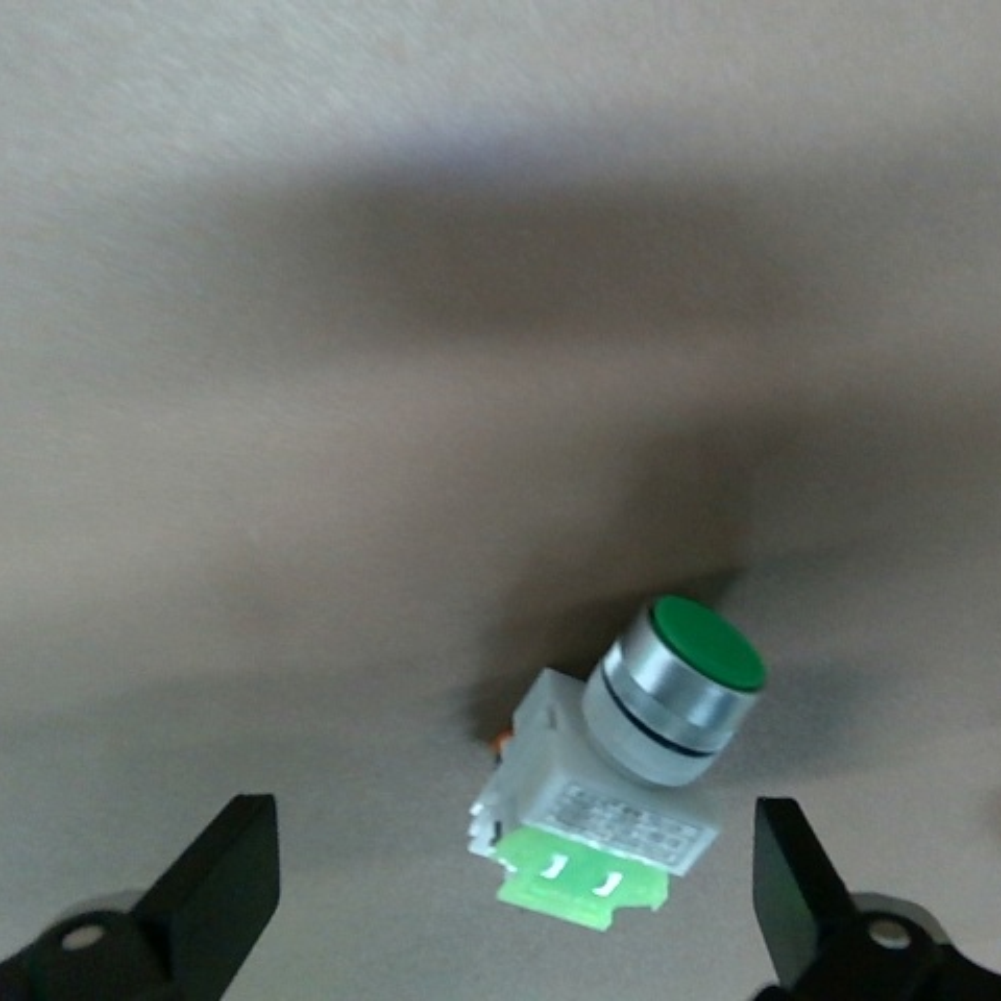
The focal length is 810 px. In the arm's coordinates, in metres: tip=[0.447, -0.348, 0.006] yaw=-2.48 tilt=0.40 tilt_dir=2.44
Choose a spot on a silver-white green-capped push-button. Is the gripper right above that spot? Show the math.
Silver-white green-capped push-button: pixel (626, 774)
Going straight down, the gripper lands at: (518, 815)
Error right in the image ≈ 0.021 m
Error up in the image ≈ 0.017 m
Image right, in the arm's axes = (cos(yaw), sin(yaw)) = (cos(-2.48), sin(-2.48)) = (-0.789, -0.614)
Image up, in the arm's axes = (-sin(yaw), cos(yaw)) = (0.614, -0.789)
Move = error right × image right + error up × image up = 0.021 × (-0.789, -0.614) + 0.017 × (0.614, -0.789) = (-0.006, -0.026) m
Goal = tip + move = (0.447, -0.348) + (-0.006, -0.026) = (0.441, -0.374) m
Distance to move = √((-0.006)² + (-0.026)²) = 0.027 m
Lined up (within 0.02 m)? 0.027 ≥ 0.02, so no
